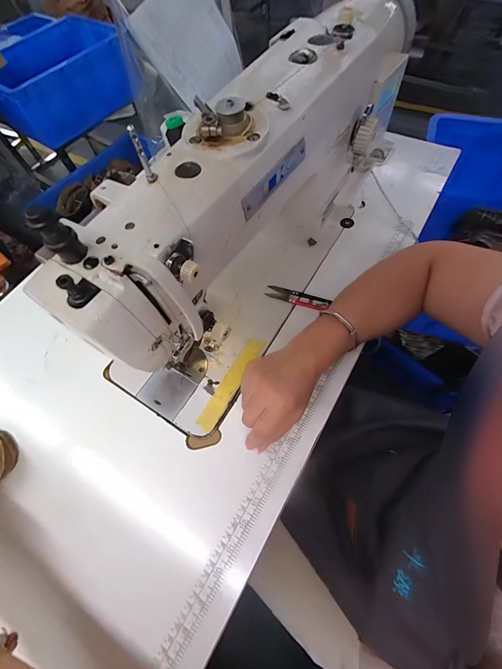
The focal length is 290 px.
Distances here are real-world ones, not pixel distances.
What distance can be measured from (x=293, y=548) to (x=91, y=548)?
0.817 feet

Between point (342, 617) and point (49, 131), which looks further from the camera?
point (49, 131)

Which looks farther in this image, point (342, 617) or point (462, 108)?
point (462, 108)

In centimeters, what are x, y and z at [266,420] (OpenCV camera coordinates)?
(1.7, 9.1, 30.4)

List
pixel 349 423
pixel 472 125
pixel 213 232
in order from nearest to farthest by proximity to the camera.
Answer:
pixel 213 232, pixel 349 423, pixel 472 125

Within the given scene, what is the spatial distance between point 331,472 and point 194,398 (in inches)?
10.59

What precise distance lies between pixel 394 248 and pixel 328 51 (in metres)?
0.267

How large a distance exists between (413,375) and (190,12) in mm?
888

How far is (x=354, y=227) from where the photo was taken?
481mm

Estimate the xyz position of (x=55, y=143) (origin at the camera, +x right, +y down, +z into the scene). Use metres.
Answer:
(-0.740, -0.723, 1.088)

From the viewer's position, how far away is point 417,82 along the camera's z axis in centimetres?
162.8

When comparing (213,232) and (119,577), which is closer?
(213,232)

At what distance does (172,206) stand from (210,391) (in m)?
0.238

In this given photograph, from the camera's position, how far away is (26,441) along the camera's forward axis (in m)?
0.375

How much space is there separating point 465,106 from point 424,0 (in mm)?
593

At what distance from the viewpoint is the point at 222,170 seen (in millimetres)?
238

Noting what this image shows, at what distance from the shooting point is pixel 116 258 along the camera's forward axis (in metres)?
0.199

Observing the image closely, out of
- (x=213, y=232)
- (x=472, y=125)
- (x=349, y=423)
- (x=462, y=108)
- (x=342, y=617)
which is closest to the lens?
(x=213, y=232)

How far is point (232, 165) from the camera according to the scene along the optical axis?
0.791ft

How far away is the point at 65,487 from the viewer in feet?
1.151

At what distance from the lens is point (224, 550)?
0.308m

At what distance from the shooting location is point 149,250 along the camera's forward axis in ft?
0.674

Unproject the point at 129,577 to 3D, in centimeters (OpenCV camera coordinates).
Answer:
(-12.9, 25.9, 30.7)
